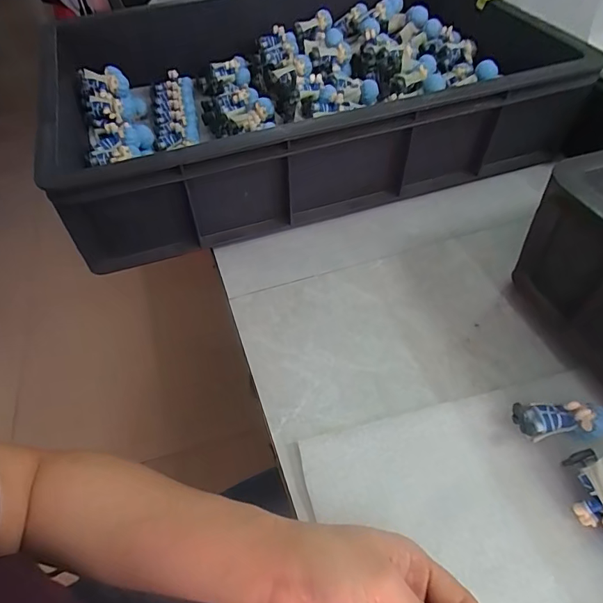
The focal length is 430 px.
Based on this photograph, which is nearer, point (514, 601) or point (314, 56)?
point (514, 601)

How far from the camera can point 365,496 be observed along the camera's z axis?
12.21 inches

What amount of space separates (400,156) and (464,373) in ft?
0.805

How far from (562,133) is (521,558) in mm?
495

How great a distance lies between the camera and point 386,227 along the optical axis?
0.505 m

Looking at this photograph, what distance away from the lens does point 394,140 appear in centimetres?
46.1

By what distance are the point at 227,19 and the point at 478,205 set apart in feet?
1.554

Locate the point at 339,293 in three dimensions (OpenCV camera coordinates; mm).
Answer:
(38, -8, 437)

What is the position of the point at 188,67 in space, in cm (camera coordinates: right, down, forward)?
(-20.1, -41.2, 76.9)

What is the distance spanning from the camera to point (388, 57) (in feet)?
2.013

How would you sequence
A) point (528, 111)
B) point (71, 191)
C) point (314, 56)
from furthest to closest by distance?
point (314, 56) → point (528, 111) → point (71, 191)

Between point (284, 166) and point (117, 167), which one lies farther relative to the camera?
point (284, 166)

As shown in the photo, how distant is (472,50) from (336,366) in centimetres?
52.9

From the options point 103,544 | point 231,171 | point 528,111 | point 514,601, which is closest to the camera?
point 103,544

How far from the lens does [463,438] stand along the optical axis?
1.114ft

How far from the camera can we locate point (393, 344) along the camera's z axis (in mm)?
400

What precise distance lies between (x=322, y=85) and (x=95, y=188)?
324mm

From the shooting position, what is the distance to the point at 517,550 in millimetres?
290

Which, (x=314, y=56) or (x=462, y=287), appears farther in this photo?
(x=314, y=56)

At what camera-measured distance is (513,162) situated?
1.849 ft

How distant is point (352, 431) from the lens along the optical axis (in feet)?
1.112

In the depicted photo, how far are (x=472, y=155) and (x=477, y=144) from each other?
14mm

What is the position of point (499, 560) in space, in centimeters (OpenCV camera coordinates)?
(13.0, 17.1, 28.6)
